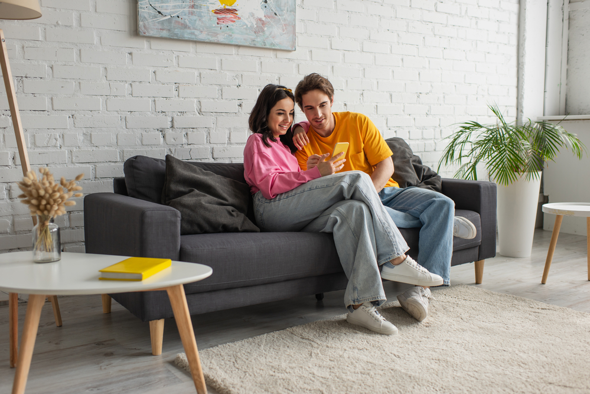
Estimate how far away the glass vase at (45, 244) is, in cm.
148.2
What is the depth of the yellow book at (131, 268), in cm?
131.4
